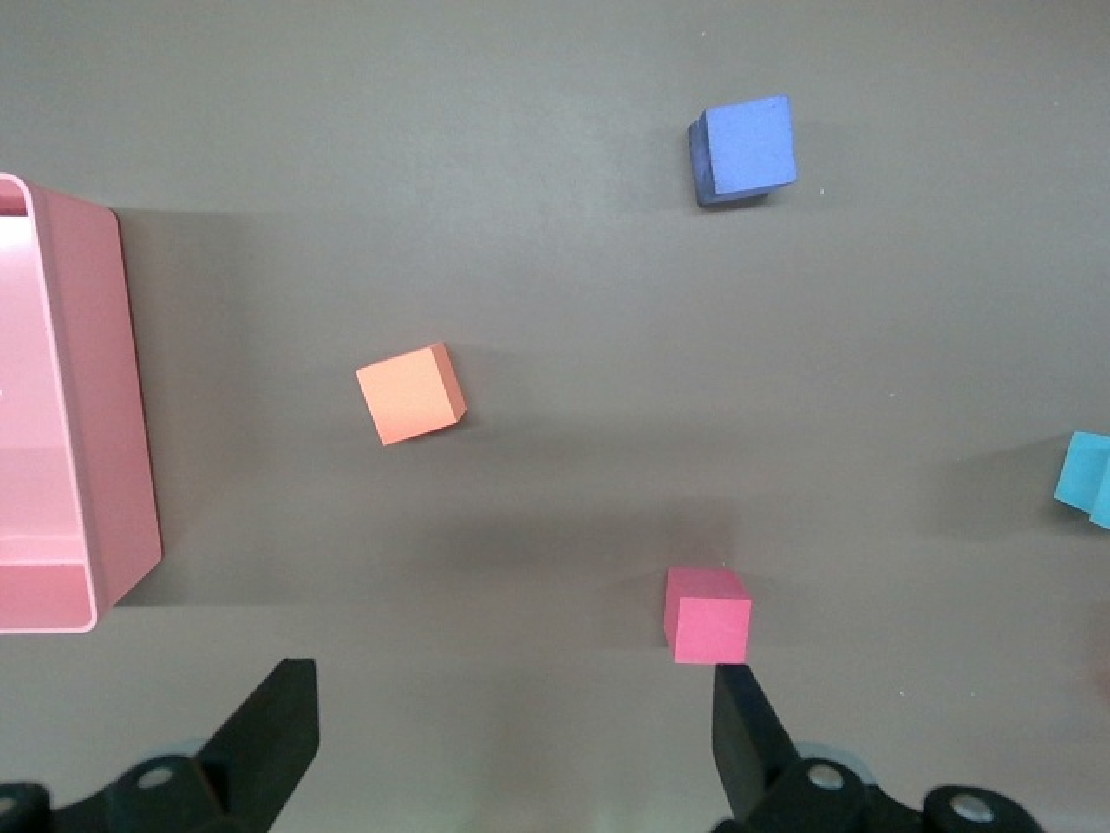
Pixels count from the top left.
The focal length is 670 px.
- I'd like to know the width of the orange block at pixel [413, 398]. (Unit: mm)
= 70
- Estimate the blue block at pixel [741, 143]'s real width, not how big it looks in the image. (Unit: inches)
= 2.8
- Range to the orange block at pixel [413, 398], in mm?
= 499
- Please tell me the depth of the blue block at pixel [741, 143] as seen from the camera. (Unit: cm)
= 46.6
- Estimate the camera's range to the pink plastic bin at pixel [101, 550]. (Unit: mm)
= 492
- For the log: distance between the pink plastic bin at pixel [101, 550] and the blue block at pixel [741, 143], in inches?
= 21.6
